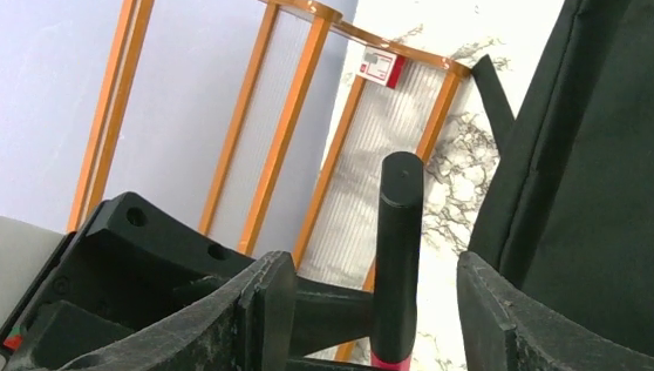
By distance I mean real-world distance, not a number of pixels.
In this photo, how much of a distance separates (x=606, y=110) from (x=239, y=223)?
0.458 m

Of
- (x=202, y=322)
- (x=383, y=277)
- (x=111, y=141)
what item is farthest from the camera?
(x=111, y=141)

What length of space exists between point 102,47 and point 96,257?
20.98 inches

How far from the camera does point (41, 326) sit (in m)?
0.161

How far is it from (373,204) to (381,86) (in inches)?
5.65

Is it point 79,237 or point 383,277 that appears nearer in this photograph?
point 383,277

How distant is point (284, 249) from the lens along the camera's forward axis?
2.366ft

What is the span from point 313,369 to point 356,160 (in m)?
0.480

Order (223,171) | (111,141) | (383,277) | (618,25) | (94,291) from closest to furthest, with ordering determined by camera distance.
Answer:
(383,277) → (94,291) → (618,25) → (111,141) → (223,171)

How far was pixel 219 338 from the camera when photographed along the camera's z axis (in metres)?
0.090

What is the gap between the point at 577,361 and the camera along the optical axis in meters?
0.066

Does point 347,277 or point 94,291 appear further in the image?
point 347,277

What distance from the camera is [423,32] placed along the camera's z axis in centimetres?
59.2

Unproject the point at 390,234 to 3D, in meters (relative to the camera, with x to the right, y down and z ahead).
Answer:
(0.018, 0.013, 0.140)

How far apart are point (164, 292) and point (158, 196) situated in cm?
52.6

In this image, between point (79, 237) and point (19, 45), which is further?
point (19, 45)

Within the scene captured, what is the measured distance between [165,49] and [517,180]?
51.5 cm

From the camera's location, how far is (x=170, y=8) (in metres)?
0.681

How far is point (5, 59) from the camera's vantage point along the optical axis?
0.613 m

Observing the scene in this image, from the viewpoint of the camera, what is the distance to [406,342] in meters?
0.170

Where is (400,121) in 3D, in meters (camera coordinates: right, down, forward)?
(0.087, -0.074, 0.587)

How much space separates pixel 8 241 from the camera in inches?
7.62

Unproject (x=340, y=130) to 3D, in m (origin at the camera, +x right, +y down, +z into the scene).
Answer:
(0.020, -0.071, 0.671)
